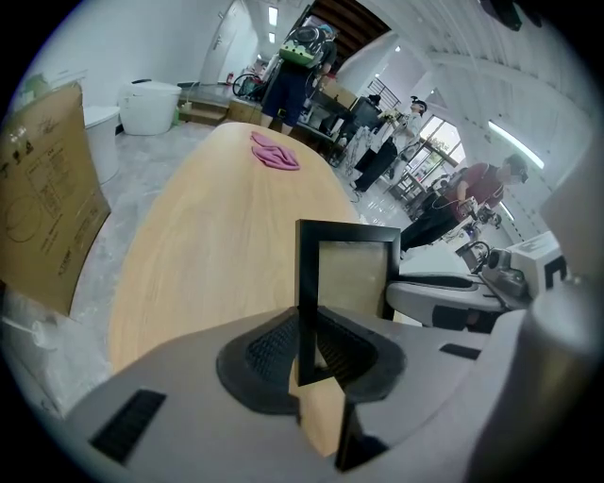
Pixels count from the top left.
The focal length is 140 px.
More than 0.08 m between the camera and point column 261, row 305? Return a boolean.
True
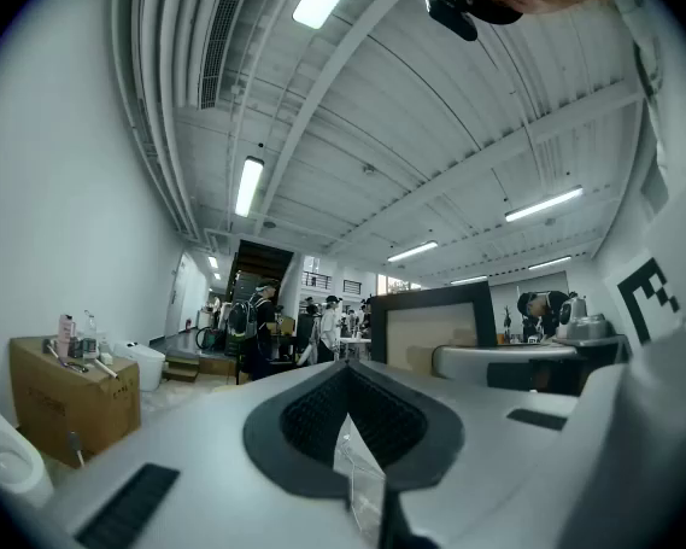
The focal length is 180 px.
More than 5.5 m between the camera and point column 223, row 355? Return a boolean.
False
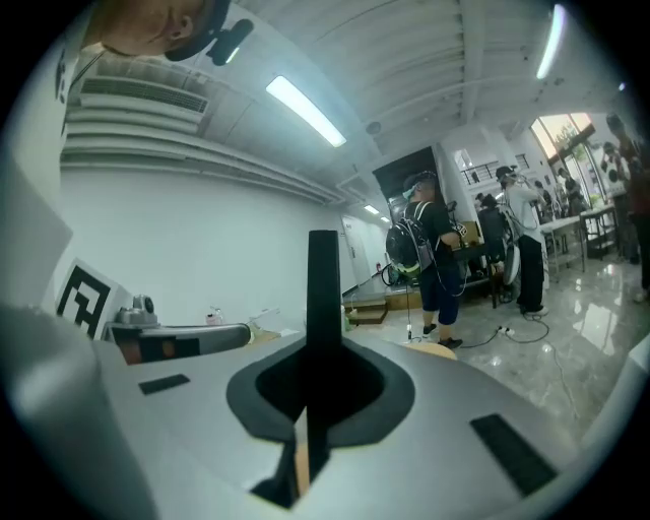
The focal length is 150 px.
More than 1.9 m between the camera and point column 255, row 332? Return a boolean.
False
